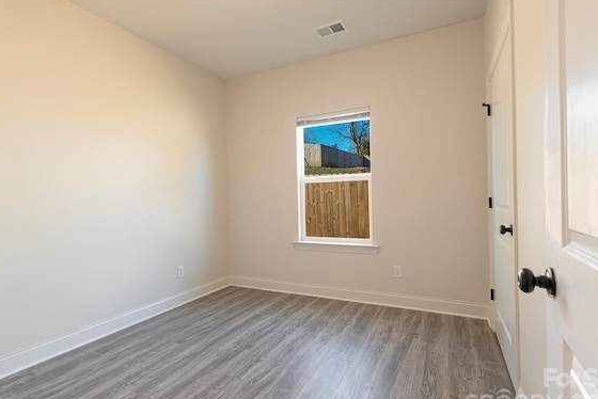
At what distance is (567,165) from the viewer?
563mm

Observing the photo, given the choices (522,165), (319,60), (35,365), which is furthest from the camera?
(319,60)

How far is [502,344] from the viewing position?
198 centimetres

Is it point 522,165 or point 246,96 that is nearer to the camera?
point 522,165

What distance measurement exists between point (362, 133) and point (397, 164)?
569 millimetres

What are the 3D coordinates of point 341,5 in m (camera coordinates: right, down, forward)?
(0.37, -1.65, 2.49)

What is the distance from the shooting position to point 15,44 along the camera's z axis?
7.12ft

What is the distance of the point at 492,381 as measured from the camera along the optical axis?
171cm

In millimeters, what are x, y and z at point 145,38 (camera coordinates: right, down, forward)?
(-1536, -1619, 3031)

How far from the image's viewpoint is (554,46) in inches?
24.5

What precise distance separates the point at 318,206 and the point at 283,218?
471 millimetres

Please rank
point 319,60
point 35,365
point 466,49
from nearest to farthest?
point 35,365, point 466,49, point 319,60

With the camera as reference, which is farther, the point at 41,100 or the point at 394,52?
the point at 394,52

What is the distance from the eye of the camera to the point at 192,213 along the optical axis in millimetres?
3535

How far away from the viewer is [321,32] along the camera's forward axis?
2.89 m

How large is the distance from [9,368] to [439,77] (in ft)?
13.6

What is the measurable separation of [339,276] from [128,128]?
2.65 meters

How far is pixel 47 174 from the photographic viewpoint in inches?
91.1

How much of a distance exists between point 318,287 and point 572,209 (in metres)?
3.06

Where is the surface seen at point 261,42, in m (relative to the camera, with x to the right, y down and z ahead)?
(-0.39, -1.64, 3.09)

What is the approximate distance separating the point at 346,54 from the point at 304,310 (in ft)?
9.23

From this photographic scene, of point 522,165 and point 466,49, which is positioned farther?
point 466,49

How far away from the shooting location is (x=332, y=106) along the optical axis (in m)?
3.33
